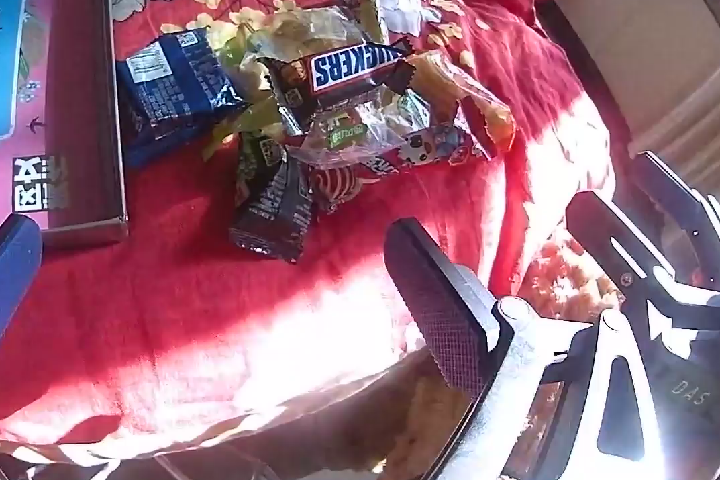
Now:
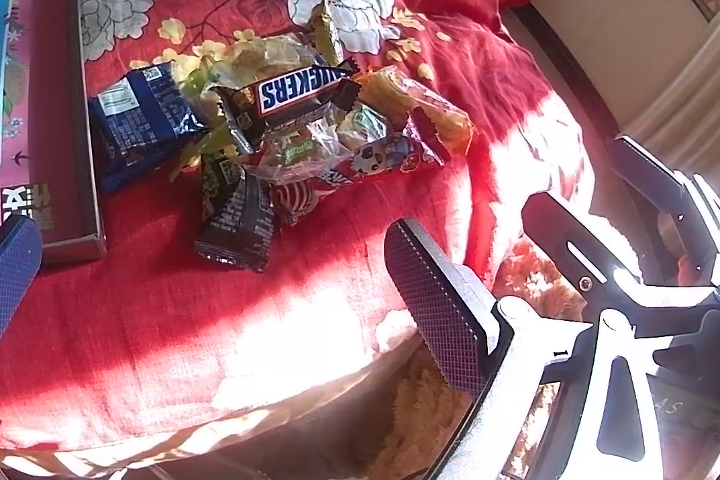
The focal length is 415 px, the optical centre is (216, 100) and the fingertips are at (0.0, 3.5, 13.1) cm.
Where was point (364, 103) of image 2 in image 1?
[410, 87]
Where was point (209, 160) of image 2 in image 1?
[248, 138]
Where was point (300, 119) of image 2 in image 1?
[353, 100]
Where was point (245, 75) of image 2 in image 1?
[287, 47]
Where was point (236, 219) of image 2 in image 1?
[275, 205]
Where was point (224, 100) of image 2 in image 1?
[272, 73]
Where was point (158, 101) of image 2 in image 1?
[193, 69]
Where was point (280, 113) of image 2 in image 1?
[333, 92]
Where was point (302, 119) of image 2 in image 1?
[354, 100]
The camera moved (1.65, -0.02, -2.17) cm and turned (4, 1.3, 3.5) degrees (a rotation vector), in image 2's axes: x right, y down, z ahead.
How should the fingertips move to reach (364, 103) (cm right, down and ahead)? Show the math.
Same point in image 1: (410, 87)
Lens distortion: too large to triangulate
Depth ≈ 27.4 cm
Right of the camera ≈ 10.2 cm
Down from the camera ≈ 0.2 cm
From the fingertips = (right, down, depth) - fingertips = (10.2, 0.2, 27.4) - (0.0, 3.5, 13.1) = (10.2, -3.3, 14.3) cm
If I closed now, would that point be between the fingertips? no
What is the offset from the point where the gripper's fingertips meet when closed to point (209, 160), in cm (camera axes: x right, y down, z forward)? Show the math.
Same point in image 1: (248, 138)
Lens distortion: small
Corrected for the turn = (248, 138) rotated by (-4, -1.3, -3.5) degrees = (242, 166)
Disparity in x = 242 - 209 = 33 px
Pixels from centre = 242 - 216 = 26 px
Depth = (focal length * move right - pixels from centre * move ahead) / disparity = (415 * 1.65 - 26 * (-2.17)) / 33 = (684.75 - (-56.42)) / 33 = 741.17 / 33 = 22.5 cm
Right of the camera = (x - centre x) * depth / focal length = (209 - 216) * 22.5 / 415 = -0.4 cm
Down from the camera = (y - centre y) * depth / focal length = (160 - 100) * 22.5 / 415 = 3.3 cm
From the fingertips = (right, down, depth) - fingertips = (-0.4, 3.3, 22.5) - (0.0, 3.5, 13.1) = (-0.4, -0.2, 9.4) cm
If I closed now, would that point be between the fingertips? no
